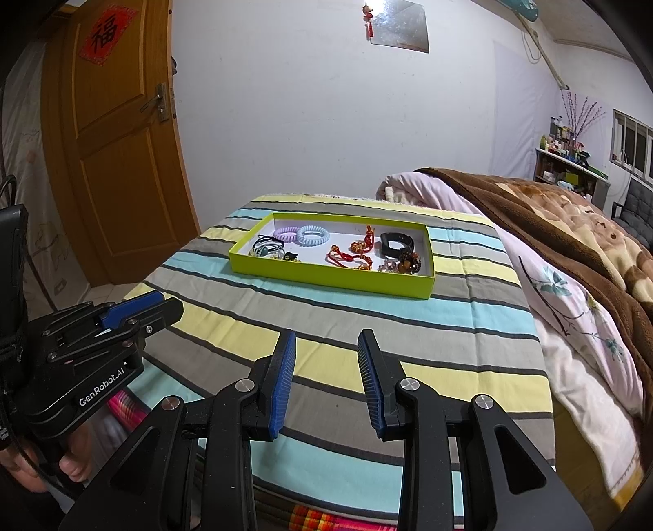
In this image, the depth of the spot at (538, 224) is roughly 508 mm.
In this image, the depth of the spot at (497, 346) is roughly 219 mm.
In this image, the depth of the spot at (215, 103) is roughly 1027 mm.
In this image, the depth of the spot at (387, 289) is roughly 298 mm.
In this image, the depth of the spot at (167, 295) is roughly 317 mm.
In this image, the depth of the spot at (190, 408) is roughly 69 mm.
